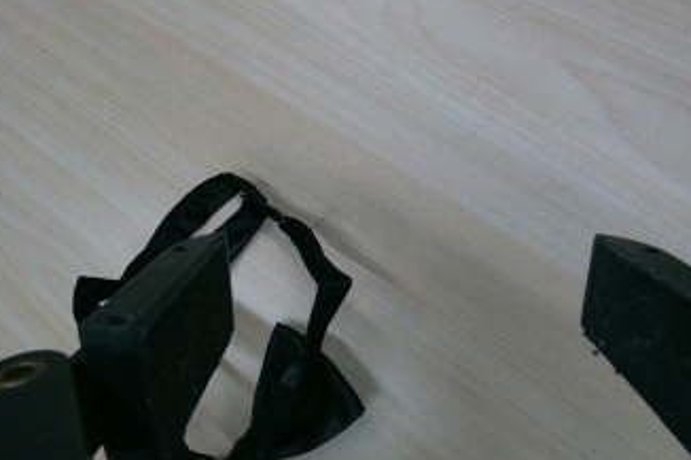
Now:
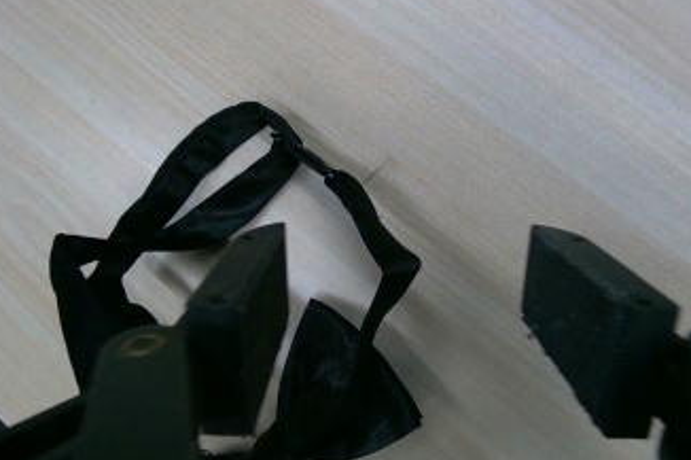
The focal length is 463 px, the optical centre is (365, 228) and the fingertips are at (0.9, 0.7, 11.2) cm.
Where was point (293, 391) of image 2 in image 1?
[264, 397]
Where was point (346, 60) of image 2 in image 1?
[299, 138]
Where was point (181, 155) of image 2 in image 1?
[175, 217]
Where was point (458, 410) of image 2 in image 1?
[400, 407]
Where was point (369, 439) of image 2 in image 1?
[324, 431]
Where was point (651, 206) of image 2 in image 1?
[543, 233]
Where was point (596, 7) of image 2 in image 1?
[479, 87]
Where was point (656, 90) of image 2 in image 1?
[529, 142]
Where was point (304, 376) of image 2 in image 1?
[274, 385]
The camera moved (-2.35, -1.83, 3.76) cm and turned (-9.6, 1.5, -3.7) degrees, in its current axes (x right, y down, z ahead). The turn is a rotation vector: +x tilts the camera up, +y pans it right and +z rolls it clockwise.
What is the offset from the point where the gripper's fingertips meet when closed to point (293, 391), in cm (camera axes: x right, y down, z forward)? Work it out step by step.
Same point in image 1: (264, 397)
Lens distortion: small
Corrected for the turn = (264, 397) rotated by (9.6, -1.5, 3.7) degrees = (248, 307)
Disparity in y = 307 - 391 = -84 px
Pixels from centre = 307 - 228 = 79 px
Depth = (focal length × move down - pixels from centre × move ahead) / disparity = (463 × (-1.83) - 79 × 3.76) / (-84) = (-847.29 - 297.04) / (-84) = -1144.33 / (-84) = 13.6 cm
Right of the camera = (x - centre x) × depth / focal length = (293 - 365) × 13.6 / 463 = -2.1 cm
Down from the camera = (y - centre y) × depth / focal length = (391 - 228) × 13.6 / 463 = 4.8 cm
From the fingertips = (right, down, depth) - fingertips = (-2.1, 4.8, 13.6) - (0.9, 0.7, 11.2) = (-3.0, 4.1, 2.4) cm
Between the fingers? no
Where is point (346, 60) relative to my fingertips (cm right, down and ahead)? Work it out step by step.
Same point in image 1: (299, 138)
Lens distortion: small
Corrected for the turn = (299, 138) rotated by (9.6, -1.5, 3.7) degrees = (292, 49)
Disparity in x = 292 - 346 = -54 px
Pixels from centre = 292 - 365 = -73 px
Depth = (focal length × move right - pixels from centre × move ahead) / disparity = (463 × (-2.35) - (-73) × 3.76) / (-54) = (-1088.05 - (-274.48)) / (-54) = -813.57 / (-54) = 15.1 cm
Right of the camera = (x - centre x) × depth / focal length = (346 - 365) × 15.1 / 463 = -0.6 cm
Down from the camera = (y - centre y) × depth / focal length = (60 - 228) × 15.1 / 463 = -5.5 cm
From the fingertips = (right, down, depth) - fingertips = (-0.6, -5.5, 15.1) - (0.9, 0.7, 11.2) = (-1.5, -6.2, 3.9) cm
Between the fingers? no
